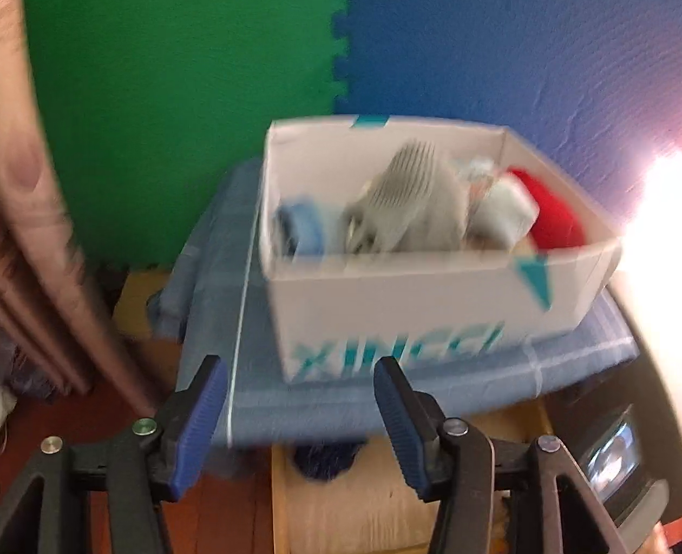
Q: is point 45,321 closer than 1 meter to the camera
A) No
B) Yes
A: B)
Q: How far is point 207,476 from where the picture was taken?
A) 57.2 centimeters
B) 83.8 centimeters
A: A)
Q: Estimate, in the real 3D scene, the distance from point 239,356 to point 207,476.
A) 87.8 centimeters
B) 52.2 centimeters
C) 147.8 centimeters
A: B)
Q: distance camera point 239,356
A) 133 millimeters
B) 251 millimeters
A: B)
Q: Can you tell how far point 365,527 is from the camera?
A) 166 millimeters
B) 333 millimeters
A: B)
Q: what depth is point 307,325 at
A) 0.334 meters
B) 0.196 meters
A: B)
